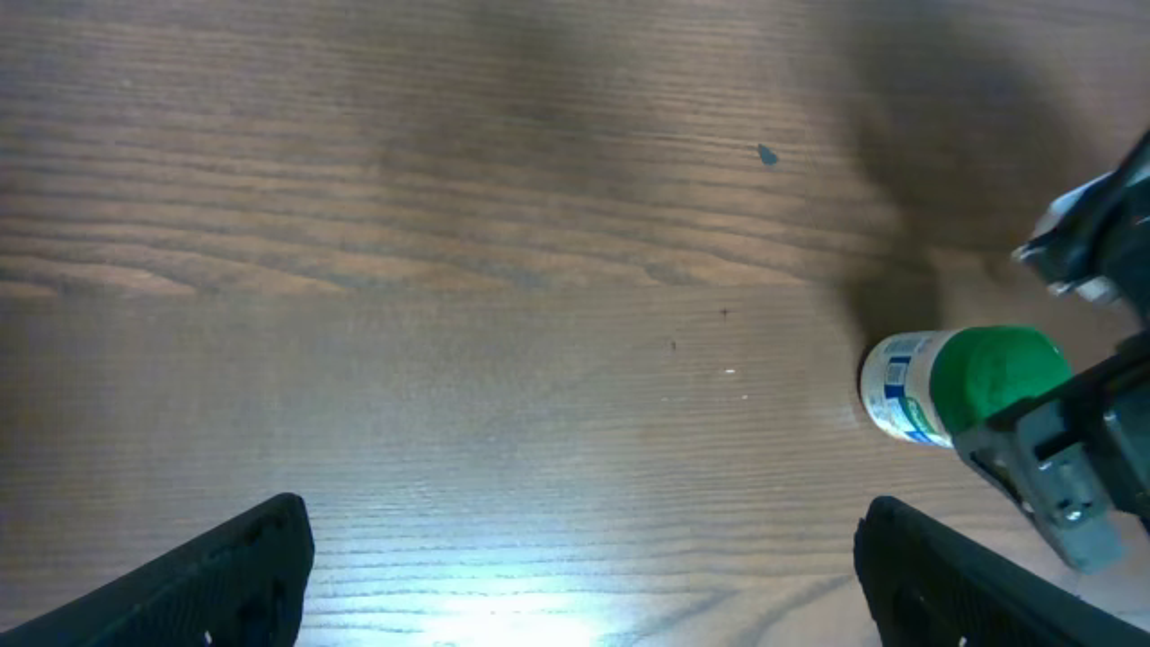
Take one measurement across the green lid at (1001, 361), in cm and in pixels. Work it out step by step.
Actual span ≈ 6.1 cm
Opposite edges: (931, 395), (1047, 340)
Apparent span = sqrt((1047 - 931)^2 + (395 - 340)^2) = 128 px
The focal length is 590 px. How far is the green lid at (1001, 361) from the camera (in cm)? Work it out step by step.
Depth = focal length * actual span / apparent span = 590 * 6.1 / 128 = 28.1 cm
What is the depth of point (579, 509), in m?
0.324
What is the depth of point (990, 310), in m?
0.389
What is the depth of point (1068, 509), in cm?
21.8
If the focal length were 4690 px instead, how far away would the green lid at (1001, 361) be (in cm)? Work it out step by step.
Depth = focal length * actual span / apparent span = 4690 * 6.1 / 128 = 223.5 cm
